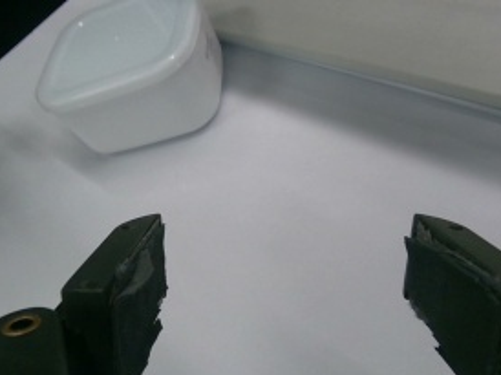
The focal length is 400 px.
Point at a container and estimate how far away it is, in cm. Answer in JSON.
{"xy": [134, 70], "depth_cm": 25.0}
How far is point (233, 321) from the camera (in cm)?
21.5
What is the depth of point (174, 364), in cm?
21.3
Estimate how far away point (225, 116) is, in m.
0.296
